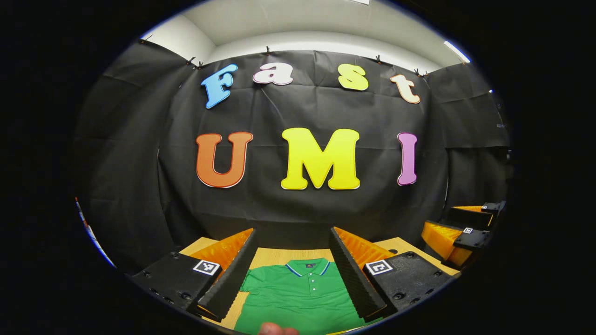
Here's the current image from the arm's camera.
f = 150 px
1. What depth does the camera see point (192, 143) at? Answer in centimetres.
63.1
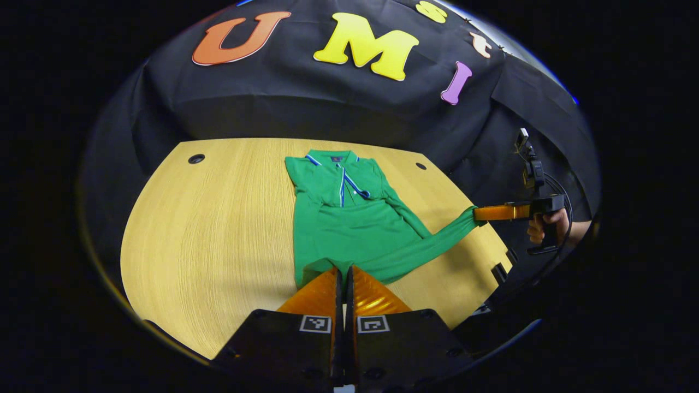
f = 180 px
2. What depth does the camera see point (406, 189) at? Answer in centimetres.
50.1
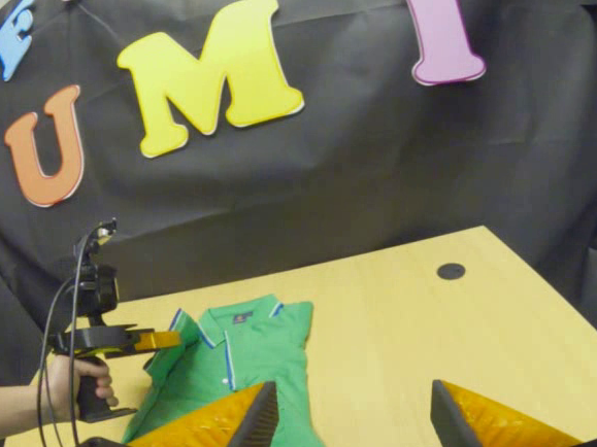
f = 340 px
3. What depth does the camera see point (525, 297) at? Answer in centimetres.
41.8
